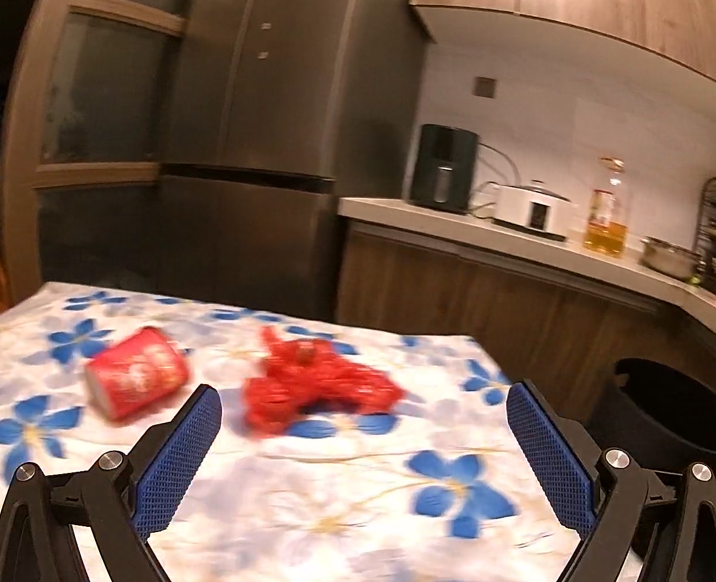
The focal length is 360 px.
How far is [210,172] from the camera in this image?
3.288ft

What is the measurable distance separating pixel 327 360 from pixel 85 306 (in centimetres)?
38.7

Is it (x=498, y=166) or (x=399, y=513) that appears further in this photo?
(x=498, y=166)

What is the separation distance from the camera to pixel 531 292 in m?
0.83

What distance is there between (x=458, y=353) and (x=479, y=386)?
91 mm

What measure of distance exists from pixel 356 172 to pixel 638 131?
46.32 inches

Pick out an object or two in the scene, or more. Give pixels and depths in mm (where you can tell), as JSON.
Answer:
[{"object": "crumpled red wrapper", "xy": [311, 384], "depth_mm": 298}, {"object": "red paper cup", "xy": [136, 377], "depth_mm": 242}, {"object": "black bin", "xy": [676, 413]}]

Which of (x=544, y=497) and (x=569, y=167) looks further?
(x=569, y=167)

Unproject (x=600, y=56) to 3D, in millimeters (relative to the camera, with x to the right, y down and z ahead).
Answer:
(887, -864, 849)

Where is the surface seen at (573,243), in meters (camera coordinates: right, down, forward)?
(0.704, -0.153, 0.995)

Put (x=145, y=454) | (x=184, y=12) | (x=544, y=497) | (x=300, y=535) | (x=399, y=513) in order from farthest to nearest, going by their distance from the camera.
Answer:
(x=184, y=12) → (x=544, y=497) → (x=399, y=513) → (x=300, y=535) → (x=145, y=454)

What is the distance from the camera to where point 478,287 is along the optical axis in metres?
0.88

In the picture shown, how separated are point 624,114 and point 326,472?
158.4cm

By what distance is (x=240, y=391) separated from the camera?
1.065 feet

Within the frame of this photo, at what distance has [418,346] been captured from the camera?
541mm

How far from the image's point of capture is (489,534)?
202 mm

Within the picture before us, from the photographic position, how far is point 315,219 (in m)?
0.89

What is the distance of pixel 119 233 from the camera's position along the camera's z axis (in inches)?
43.14
